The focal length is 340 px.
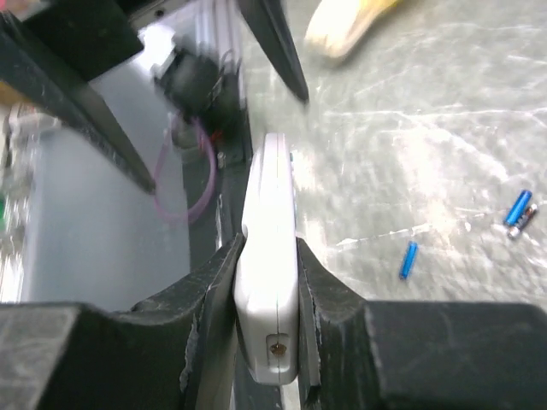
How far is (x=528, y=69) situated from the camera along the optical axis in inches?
16.32

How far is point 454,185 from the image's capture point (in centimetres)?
40.5

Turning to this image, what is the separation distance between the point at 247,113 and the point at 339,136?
0.164 m

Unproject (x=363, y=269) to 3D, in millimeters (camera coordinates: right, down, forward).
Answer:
(103, 82, 414)

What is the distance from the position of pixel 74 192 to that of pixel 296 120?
45.6 cm

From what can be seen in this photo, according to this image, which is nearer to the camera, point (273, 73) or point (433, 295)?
point (433, 295)

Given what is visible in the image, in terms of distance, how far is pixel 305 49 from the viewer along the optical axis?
550 mm

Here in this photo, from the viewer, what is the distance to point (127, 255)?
0.551 meters

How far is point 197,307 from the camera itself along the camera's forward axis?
0.074 meters

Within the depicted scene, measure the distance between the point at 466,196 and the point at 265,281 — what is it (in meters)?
0.373

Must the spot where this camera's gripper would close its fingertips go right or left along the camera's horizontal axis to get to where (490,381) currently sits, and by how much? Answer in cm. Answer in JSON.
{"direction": "right", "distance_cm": 2.4}

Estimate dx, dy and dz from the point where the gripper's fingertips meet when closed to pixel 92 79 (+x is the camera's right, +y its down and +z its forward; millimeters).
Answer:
(-97, -86, 33)

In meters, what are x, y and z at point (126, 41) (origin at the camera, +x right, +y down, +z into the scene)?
(-0.083, -0.087, 0.180)

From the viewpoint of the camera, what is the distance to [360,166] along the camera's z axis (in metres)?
0.456

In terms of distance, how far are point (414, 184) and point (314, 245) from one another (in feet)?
0.492

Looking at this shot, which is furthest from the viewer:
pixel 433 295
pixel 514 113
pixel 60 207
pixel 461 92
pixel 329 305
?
pixel 60 207

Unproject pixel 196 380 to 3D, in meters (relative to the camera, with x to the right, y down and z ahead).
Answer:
(-0.017, 0.036, 0.068)

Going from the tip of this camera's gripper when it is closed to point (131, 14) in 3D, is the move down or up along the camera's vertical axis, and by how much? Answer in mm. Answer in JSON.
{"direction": "up", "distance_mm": 116}

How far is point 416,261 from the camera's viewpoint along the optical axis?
395 millimetres

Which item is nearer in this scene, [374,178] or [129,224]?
[374,178]

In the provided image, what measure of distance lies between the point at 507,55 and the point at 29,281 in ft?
2.802

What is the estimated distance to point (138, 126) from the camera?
2.080 feet

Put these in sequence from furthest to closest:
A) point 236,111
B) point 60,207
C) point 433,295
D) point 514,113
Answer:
point 60,207
point 236,111
point 514,113
point 433,295

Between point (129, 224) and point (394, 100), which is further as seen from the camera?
point (129, 224)

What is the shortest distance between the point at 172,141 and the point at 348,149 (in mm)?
307

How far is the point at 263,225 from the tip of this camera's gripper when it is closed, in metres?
0.028

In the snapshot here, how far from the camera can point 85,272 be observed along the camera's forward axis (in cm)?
57.5
